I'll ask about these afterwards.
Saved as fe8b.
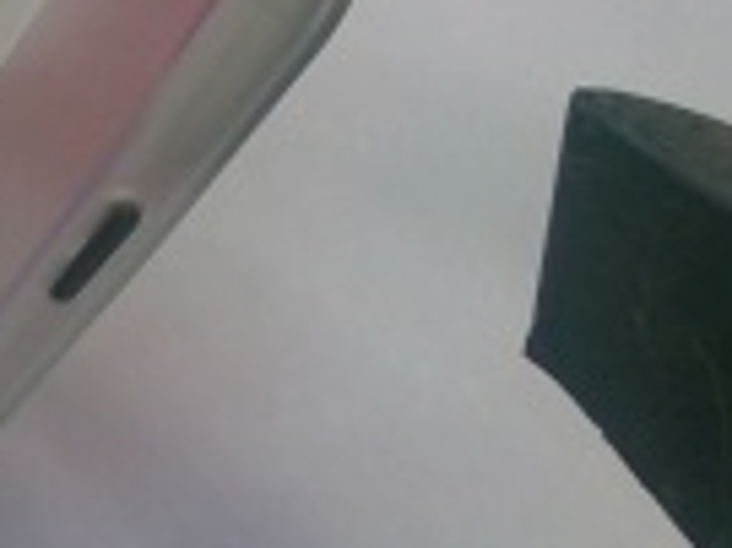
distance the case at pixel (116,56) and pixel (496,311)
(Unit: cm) 12.9 centimeters
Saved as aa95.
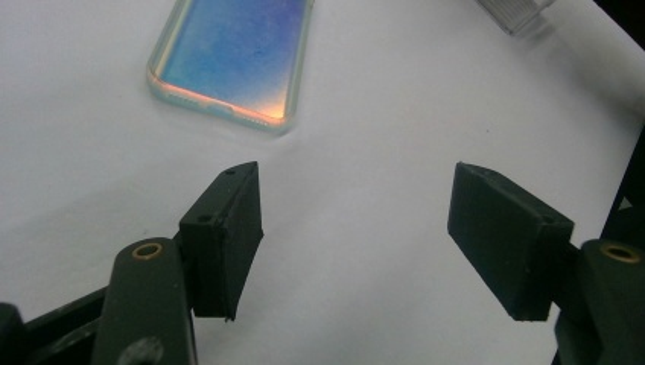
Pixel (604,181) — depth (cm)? 27.6 centimeters
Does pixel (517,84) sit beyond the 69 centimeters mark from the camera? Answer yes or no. no
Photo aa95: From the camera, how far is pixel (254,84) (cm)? 18.3 centimeters
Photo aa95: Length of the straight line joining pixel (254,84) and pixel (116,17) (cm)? 7.7 centimeters
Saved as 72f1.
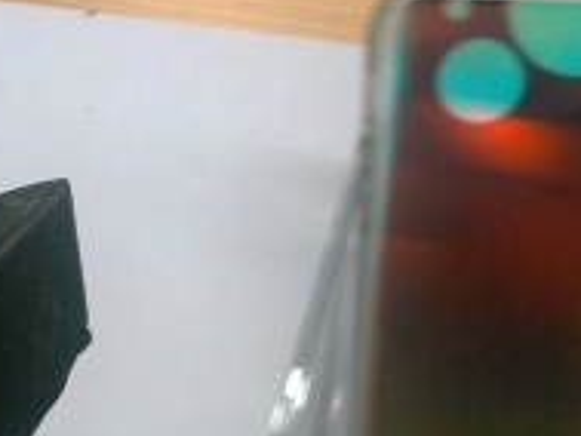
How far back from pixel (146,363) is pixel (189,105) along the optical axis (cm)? 4.9 centimeters
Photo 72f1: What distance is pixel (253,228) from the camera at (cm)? 24.0 centimeters
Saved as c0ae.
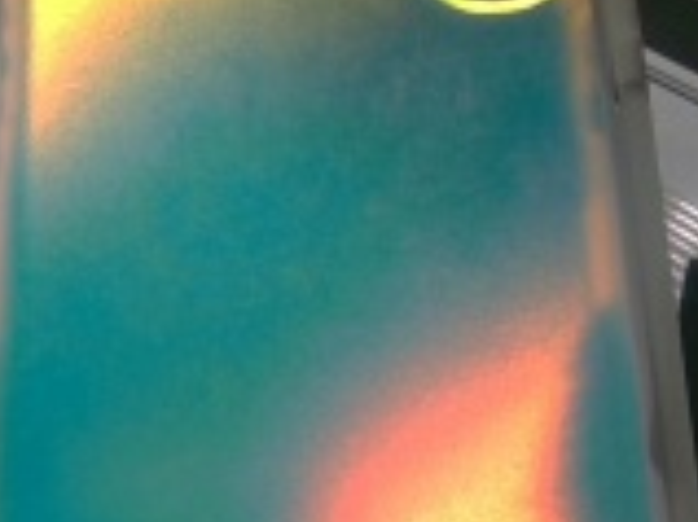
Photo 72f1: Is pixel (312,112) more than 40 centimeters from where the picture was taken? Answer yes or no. no
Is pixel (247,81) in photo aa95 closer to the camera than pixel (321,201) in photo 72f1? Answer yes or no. yes
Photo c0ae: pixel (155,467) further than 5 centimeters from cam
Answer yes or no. yes
